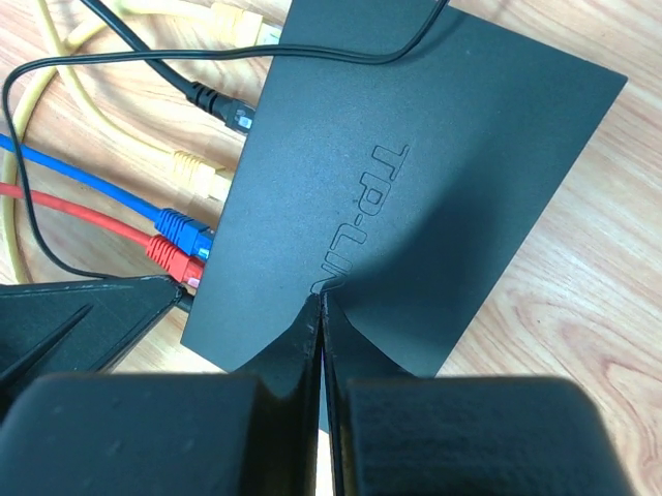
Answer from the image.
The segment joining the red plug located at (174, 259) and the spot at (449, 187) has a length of 12.0 centimeters.
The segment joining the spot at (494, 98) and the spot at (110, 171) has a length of 18.1 centimeters.
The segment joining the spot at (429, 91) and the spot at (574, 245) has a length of 7.7 centimeters.
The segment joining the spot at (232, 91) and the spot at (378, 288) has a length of 10.3 centimeters.
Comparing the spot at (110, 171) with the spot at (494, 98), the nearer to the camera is the spot at (494, 98).
